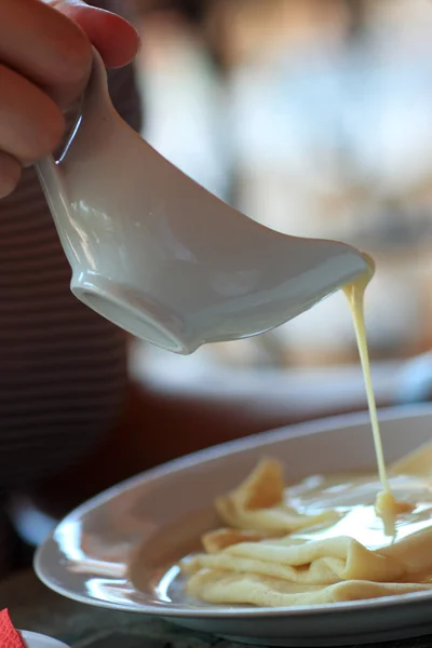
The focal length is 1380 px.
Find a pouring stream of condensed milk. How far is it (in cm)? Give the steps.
Pixel: (359, 322)
Endpoints: (365, 255), (391, 534)
Size in the image = sqrt((391 - 365)^2 + (534 - 255)^2) = 280 px
Physical size: about 9.5 cm
Depth = focal length * physical size / size in the image = 1380 * 9.5 / 280 = 46.8 cm
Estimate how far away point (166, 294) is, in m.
0.414
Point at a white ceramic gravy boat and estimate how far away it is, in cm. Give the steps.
Pixel: (174, 241)
Endpoints: (41, 163), (300, 312)
Size in the image = sqrt((300 - 41)^2 + (312 - 163)^2) = 299 px
Physical size: about 9.0 cm
Depth = focal length * physical size / size in the image = 1380 * 9.0 / 299 = 41.5 cm
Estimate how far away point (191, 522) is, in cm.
56.4
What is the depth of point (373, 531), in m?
0.454
